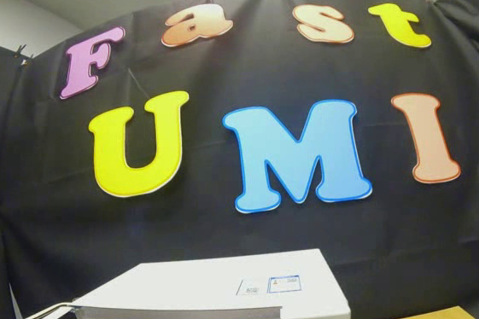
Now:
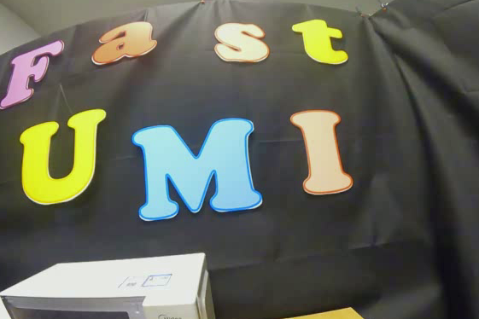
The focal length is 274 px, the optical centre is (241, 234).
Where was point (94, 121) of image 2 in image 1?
[176, 104]
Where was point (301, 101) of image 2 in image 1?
[397, 84]
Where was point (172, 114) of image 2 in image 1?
[265, 96]
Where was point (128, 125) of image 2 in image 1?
[214, 109]
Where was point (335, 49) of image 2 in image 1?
[417, 33]
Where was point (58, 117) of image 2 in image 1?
[132, 102]
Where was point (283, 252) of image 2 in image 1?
[396, 247]
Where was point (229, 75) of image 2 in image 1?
[318, 56]
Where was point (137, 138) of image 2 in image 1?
[228, 121]
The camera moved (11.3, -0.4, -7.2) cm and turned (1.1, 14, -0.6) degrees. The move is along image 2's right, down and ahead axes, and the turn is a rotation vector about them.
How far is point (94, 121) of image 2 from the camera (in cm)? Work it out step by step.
Same point in image 1: (176, 104)
Lens distortion: too large to triangulate
Depth ≈ 68.4 cm
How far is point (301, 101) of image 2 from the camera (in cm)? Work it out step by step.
Same point in image 1: (397, 84)
Lens distortion: too large to triangulate
Depth ≈ 74.9 cm
